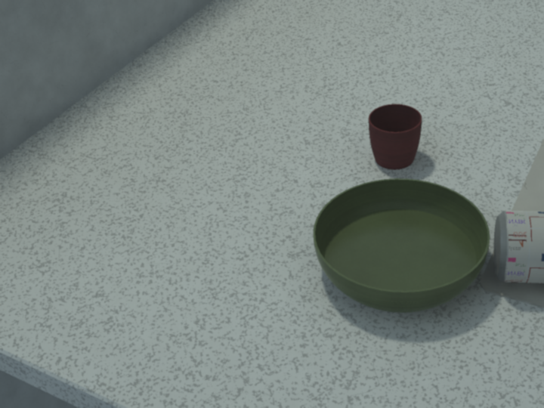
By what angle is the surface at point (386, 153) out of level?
About 82°
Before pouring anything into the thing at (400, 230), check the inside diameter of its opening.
About 5.1 inches
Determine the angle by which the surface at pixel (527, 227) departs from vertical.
About 74°
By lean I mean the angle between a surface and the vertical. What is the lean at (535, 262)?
About 17°
